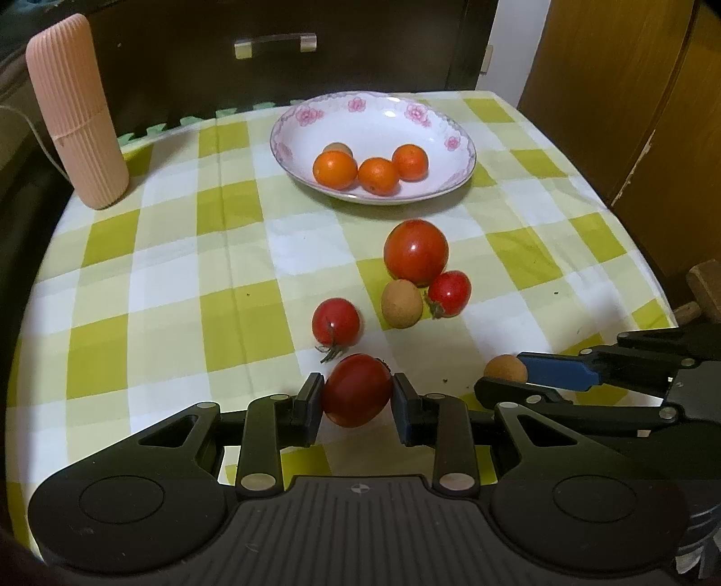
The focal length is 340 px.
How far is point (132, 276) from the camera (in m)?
0.21
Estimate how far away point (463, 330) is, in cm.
22.0
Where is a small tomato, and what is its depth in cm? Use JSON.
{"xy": [449, 293], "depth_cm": 20.9}
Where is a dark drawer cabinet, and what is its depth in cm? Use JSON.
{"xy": [275, 45], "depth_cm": 28.0}
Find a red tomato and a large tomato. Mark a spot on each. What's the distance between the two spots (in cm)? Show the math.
Red tomato: at (356, 390), depth ~ 14.2 cm
Large tomato: at (415, 252), depth ~ 20.8 cm
Offset across the image ~ 7.8 cm
Depth offset = 20.8 - 14.2 = 6.6 cm
Distance = sqrt(offset across the image**2 + depth offset**2) = sqrt(7.8**2 + 6.6**2) = 10.2 cm
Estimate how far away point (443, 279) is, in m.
0.21
